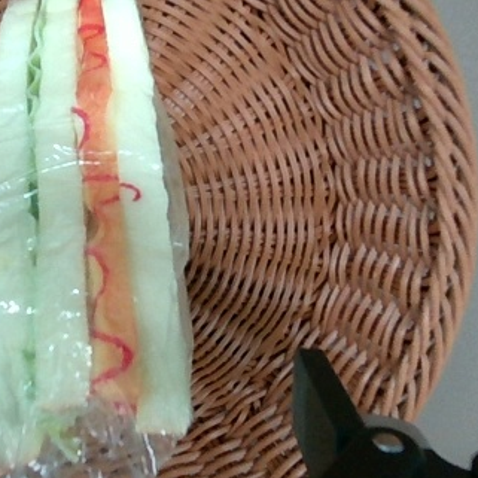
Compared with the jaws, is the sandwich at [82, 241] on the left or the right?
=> Left.
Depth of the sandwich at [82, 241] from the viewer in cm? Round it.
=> 15 centimeters.
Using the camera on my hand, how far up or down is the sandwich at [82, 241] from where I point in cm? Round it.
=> 4 centimeters up.
